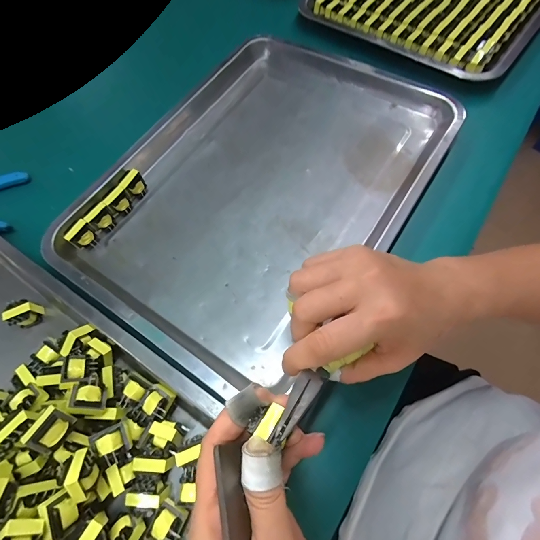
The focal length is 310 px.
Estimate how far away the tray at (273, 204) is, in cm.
33.3
